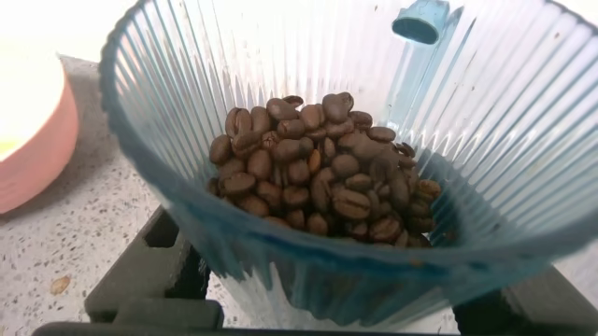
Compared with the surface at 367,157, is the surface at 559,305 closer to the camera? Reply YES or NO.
YES.

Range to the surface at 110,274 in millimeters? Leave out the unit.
69

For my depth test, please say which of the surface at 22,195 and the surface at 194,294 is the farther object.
surface at 22,195

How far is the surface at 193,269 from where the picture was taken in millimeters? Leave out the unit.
80

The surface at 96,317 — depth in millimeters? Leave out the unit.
63

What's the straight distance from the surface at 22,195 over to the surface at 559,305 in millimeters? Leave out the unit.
264

